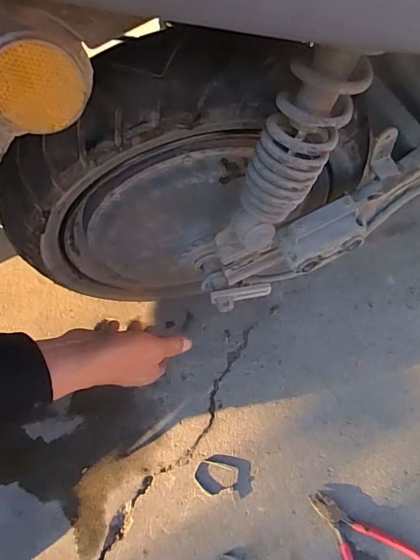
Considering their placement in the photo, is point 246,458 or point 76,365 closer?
point 76,365

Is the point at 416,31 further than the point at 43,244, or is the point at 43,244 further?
the point at 43,244

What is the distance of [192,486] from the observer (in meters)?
0.448

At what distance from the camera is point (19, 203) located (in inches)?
13.83

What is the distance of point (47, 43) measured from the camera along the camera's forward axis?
0.713ft

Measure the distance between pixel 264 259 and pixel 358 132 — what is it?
13.4cm

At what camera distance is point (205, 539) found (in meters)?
0.412

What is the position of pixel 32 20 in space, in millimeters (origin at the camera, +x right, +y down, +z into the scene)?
(-77, -112, 210)

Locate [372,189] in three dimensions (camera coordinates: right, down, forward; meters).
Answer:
(0.147, -0.078, 0.381)

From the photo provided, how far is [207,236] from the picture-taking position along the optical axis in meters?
0.414

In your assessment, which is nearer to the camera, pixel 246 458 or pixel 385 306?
pixel 246 458

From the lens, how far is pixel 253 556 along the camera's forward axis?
39.7 cm

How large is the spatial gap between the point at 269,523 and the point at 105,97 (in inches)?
16.38

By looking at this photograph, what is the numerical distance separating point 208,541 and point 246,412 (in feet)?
0.486

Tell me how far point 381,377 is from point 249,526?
24.2 cm

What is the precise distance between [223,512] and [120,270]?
28.7 centimetres

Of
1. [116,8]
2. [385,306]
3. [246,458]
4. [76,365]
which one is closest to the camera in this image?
[116,8]

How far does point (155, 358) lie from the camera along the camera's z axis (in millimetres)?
402

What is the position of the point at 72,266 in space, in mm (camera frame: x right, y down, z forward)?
(-137, -10, 438)

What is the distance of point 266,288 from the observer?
415mm

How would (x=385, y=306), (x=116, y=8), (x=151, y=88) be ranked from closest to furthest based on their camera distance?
(x=116, y=8) → (x=151, y=88) → (x=385, y=306)

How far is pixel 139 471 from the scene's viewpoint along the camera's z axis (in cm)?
46.0

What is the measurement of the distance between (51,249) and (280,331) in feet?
1.001
